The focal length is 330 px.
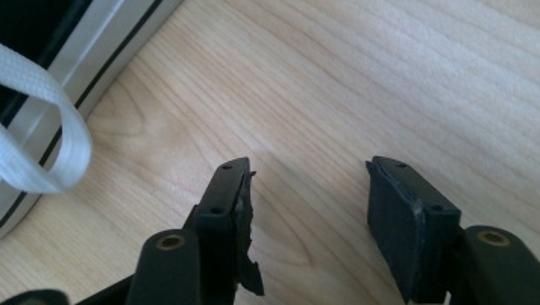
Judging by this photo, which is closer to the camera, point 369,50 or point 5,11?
point 5,11

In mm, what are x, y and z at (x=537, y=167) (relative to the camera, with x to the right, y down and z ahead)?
(85, 5, 100)

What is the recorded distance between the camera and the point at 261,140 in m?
0.12

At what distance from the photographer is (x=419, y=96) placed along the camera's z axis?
0.11 meters

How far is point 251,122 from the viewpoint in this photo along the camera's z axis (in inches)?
4.56

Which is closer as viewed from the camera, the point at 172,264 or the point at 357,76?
the point at 172,264

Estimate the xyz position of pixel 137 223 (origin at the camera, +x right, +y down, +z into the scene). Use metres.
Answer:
(-0.048, 0.026, 0.122)

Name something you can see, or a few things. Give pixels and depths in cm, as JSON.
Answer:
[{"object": "white sole", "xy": [113, 29], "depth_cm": 10.3}]

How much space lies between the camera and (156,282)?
5.7 centimetres

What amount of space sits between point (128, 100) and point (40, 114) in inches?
1.13

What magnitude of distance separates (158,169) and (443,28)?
0.11m

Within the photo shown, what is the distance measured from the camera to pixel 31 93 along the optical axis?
8.3cm

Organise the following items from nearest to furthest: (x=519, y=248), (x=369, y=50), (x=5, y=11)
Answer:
(x=519, y=248) → (x=5, y=11) → (x=369, y=50)

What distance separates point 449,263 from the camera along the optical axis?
6.7cm

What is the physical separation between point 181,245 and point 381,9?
96 mm

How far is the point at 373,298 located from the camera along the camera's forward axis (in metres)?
0.11

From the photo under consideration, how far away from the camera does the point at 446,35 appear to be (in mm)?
106

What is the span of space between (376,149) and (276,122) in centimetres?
3.5
